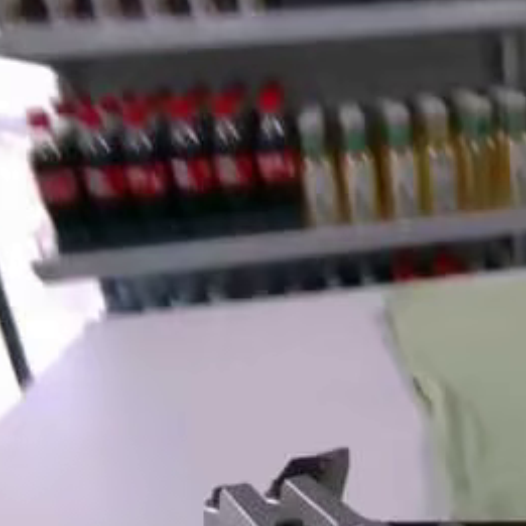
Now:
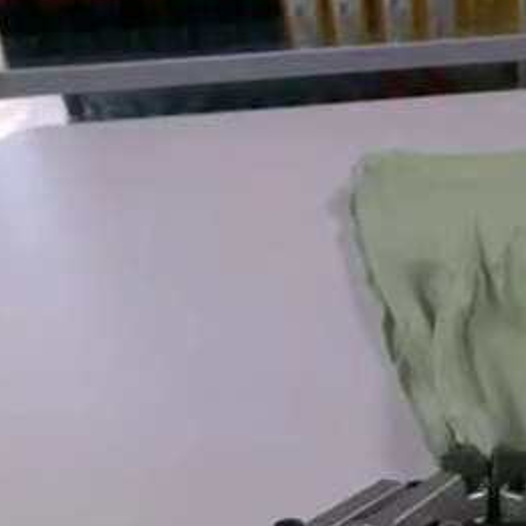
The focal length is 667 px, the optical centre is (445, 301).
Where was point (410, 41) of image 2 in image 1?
[417, 218]
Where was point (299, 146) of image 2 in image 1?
[338, 327]
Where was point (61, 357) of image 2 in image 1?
[162, 522]
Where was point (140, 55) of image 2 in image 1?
[177, 241]
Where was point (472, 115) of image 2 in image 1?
[484, 294]
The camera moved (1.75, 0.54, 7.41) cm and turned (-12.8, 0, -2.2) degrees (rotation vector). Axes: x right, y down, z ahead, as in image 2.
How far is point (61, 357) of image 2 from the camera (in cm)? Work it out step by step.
In image 1: (162, 522)
Lens distortion: small
Without the rotation = (162, 522) rotated by (12.8, 0, 2.2) degrees = (170, 355)
Parallax in x = 170 - 61 = 109 px
Pixels from centre = 170 - 445 = -275 px
Depth = (focal length * move right - pixels from centre * move ahead) / parallax = (667 * 1.75 - (-275) * 7.41) / 109 = (1167.25 - (-2037.75)) / 109 = 3205 / 109 = 29.4 cm
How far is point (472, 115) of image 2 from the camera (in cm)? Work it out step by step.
In image 1: (484, 294)
Lens distortion: small
Without the rotation = (484, 294) rotated by (12.8, 0, 2.2) degrees = (488, 144)
Parallax in y = 144 - 115 = 29 px
Pixels from centre = 144 - 301 = -157 px
Depth = (focal length * move down - pixels from centre * move ahead) / parallax = (667 * 0.54 - (-157) * 7.41) / 29 = (360.18 - (-1163.37)) / 29 = 1523.55 / 29 = 52.5 cm
